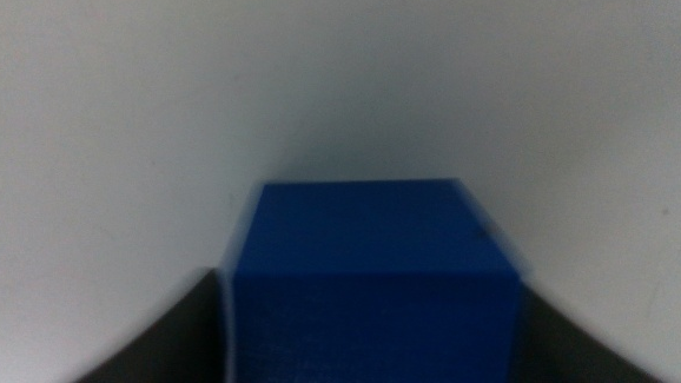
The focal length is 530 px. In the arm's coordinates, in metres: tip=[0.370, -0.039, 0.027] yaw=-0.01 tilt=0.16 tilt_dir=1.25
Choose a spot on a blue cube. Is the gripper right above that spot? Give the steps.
Blue cube: at (374, 277)
Going straight down, the gripper lands at: (351, 317)
Error right in the image ≈ 0.002 m
Error up in the image ≈ 0.019 m
Image right, in the arm's axes = (cos(yaw), sin(yaw)) = (cos(-0.01), sin(-0.01)) = (1.000, -0.010)
Image up, in the arm's axes = (-sin(yaw), cos(yaw)) = (0.010, 1.000)
Move = error right × image right + error up × image up = 0.002 × (1.000, -0.010) + 0.019 × (0.010, 1.000) = (0.002, 0.019) m
New position = tip + move = (0.370, -0.039) + (0.002, 0.019) = (0.372, -0.020) m
Distance to move = √(0.002² + 0.019²) = 0.019 m
Lined up (within 0.02 m)? 0.019 < 0.02, so yes
